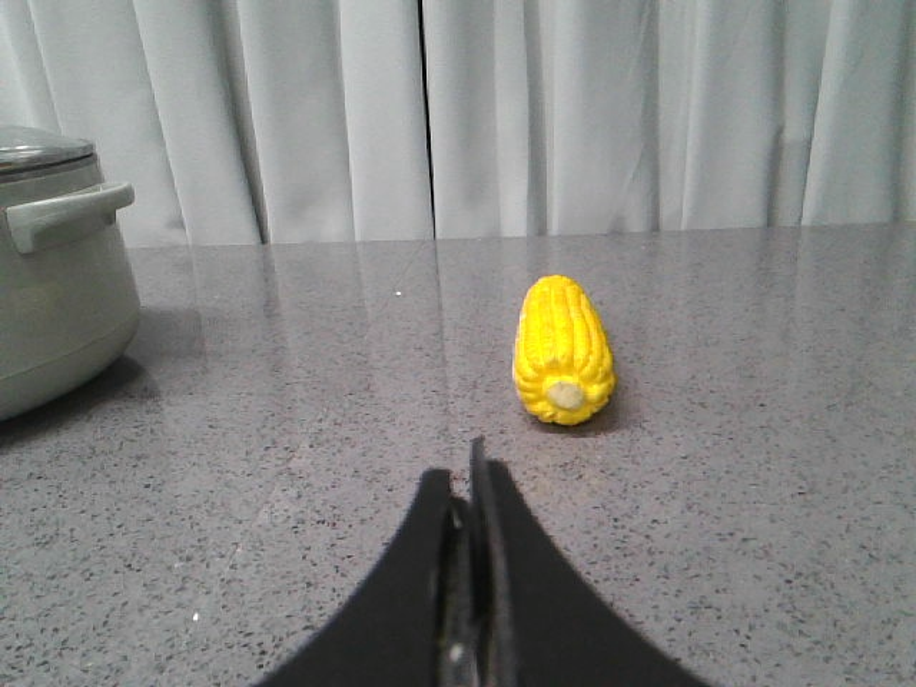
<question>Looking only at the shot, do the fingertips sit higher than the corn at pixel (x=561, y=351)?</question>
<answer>No</answer>
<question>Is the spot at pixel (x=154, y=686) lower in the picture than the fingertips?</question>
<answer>Yes</answer>
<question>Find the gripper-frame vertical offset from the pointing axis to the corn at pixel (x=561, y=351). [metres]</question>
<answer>Down by 0.062m</answer>
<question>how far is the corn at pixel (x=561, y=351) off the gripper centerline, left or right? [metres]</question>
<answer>Right by 0.048m</answer>
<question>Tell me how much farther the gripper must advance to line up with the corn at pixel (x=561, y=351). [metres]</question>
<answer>0.222m</answer>
